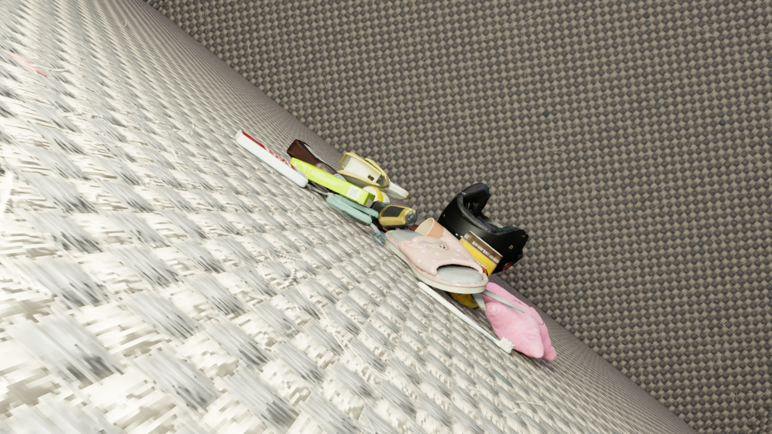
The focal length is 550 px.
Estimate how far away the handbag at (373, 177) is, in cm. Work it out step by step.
Edges: (338, 170), (408, 196)
Real size across the view: about 17.5 cm
Apparent size = sqrt((408 - 338)^2 + (196 - 170)^2) = 75 px
Distance = focal length * real size / apparent size = 550 * 17.5 / 75 = 128.3 cm
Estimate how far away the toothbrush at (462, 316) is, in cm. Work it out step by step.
Edges: (418, 285), (512, 349)
Real size across the view: about 17.5 cm
Apparent size = sqrt((512 - 418)^2 + (349 - 285)^2) = 114 px
Distance = focal length * real size / apparent size = 550 * 17.5 / 114 = 84.4 cm
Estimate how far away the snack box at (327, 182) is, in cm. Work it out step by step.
Edges: (290, 163), (372, 201)
Real size across the view: about 16.9 cm
Apparent size = sqrt((372 - 290)^2 + (201 - 163)^2) = 90 px
Distance = focal length * real size / apparent size = 550 * 16.9 / 90 = 103.3 cm
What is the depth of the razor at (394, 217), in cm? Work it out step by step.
Edges: (371, 207), (417, 216)
Real size across the view: about 8.9 cm
Apparent size = sqrt((417 - 371)^2 + (216 - 207)^2) = 47 px
Distance = focal length * real size / apparent size = 550 * 8.9 / 47 = 104.1 cm
